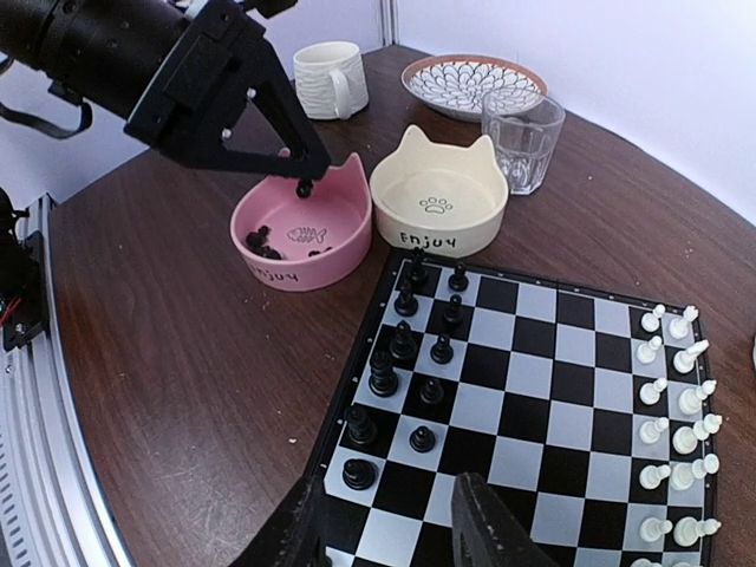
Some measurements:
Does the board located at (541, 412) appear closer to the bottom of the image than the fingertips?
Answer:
No.
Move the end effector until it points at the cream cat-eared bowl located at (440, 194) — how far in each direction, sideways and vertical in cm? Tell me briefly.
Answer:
Approximately 5.2 cm to the right and 0.9 cm up.
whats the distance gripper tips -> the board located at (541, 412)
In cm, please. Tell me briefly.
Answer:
About 18.3 cm straight-line.
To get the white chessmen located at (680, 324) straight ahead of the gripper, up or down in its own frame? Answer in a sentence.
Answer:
To aim directly at the white chessmen located at (680, 324), the end effector must shift, in its own frame, down.
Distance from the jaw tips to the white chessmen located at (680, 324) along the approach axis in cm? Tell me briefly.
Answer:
Still 16.2 cm.
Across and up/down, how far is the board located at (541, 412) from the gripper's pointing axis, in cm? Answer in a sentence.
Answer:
The alignment correction needed for the board located at (541, 412) in the end effector's frame is 10.1 cm to the right and 8.9 cm down.
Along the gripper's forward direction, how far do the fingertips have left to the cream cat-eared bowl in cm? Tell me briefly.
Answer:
Close to 32.7 cm.
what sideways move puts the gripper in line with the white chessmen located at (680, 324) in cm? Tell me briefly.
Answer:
Looks like 23.5 cm to the right.
